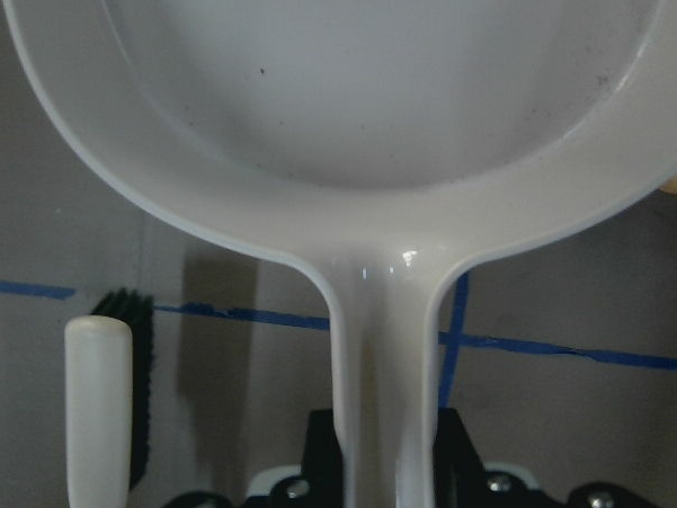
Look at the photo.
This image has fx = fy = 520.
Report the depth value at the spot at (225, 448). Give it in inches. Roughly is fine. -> ~18 in
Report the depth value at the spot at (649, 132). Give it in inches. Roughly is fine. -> ~7 in
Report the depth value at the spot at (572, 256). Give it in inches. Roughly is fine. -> ~16 in
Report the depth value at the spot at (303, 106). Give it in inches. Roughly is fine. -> ~8 in
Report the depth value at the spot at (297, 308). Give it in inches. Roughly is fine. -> ~17 in
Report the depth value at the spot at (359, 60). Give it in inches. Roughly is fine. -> ~8 in
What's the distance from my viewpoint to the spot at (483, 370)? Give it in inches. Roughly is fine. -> ~17 in
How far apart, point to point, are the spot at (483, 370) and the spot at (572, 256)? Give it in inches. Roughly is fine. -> ~5 in
